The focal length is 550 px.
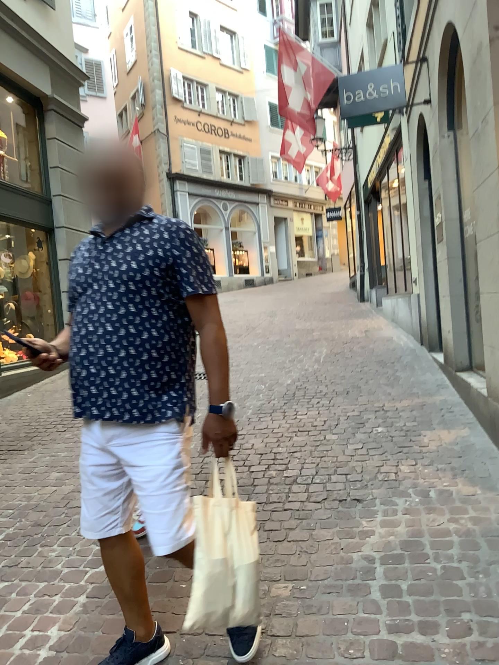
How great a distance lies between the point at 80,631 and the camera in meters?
2.03

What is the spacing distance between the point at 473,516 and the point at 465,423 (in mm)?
1399

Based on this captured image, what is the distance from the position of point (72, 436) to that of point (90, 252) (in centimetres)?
301

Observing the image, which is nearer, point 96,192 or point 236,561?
point 236,561

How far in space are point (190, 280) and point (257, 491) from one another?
1.77 metres

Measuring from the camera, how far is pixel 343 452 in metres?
3.53

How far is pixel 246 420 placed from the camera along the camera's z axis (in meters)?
4.46

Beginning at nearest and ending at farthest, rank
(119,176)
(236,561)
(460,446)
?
(236,561) < (119,176) < (460,446)

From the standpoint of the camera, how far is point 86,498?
5.77 ft

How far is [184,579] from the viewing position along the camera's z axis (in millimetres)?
2248

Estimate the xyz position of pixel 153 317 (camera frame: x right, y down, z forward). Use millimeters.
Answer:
(-282, -25, 1640)

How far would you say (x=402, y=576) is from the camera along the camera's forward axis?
2129 millimetres

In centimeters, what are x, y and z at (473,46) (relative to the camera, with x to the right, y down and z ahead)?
(125, -155, 307)

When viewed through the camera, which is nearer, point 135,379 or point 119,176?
point 135,379

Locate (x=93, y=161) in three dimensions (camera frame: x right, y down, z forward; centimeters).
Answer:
(-50, -53, 178)

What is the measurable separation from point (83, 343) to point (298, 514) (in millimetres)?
1571

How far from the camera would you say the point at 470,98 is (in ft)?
10.5

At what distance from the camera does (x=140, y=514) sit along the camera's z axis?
178 cm

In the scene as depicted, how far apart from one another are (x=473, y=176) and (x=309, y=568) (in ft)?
7.96

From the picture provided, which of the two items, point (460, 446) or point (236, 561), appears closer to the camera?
point (236, 561)

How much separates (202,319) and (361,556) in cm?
130

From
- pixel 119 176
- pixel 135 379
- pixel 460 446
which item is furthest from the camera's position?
pixel 460 446

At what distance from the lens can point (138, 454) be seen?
1686 mm
